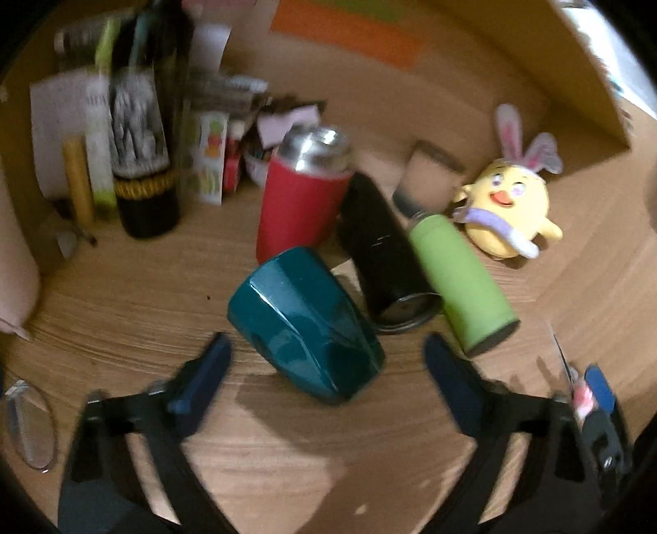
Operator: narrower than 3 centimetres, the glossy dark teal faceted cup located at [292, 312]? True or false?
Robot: False.
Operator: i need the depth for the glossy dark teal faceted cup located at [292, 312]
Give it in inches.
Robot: Approx. 5.1 inches.
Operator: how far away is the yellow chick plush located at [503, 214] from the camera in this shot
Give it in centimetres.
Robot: Approx. 32.7 centimetres.
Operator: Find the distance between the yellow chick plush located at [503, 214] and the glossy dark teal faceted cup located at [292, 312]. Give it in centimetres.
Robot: Approx. 37.3 centimetres.
